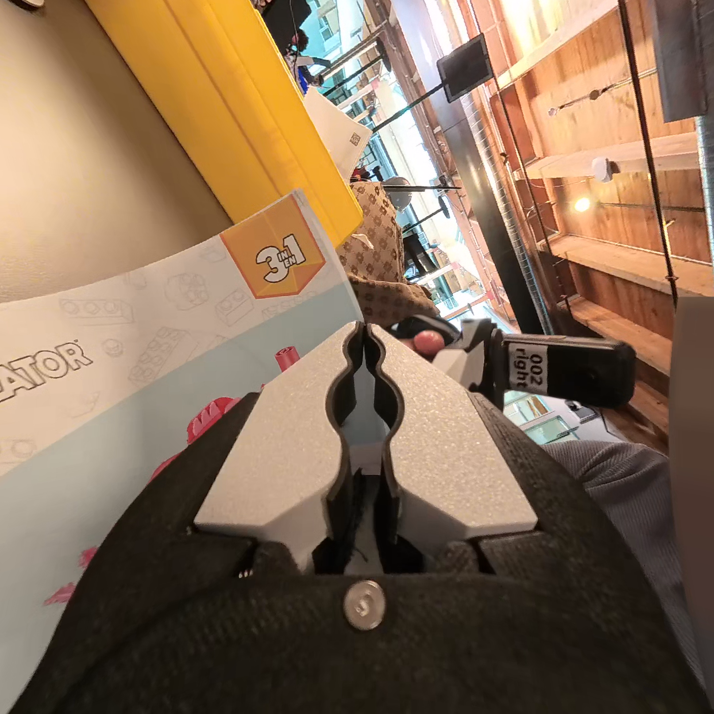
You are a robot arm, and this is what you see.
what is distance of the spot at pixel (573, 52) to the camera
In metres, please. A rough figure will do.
3.77 metres

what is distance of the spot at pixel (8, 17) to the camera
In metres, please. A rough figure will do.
0.18 metres

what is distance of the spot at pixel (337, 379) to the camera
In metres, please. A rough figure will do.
0.10 metres

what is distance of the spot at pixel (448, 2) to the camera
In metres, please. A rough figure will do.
4.57 metres

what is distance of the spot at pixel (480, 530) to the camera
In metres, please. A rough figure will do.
0.06 metres

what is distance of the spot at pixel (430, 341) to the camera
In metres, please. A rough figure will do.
0.24 metres

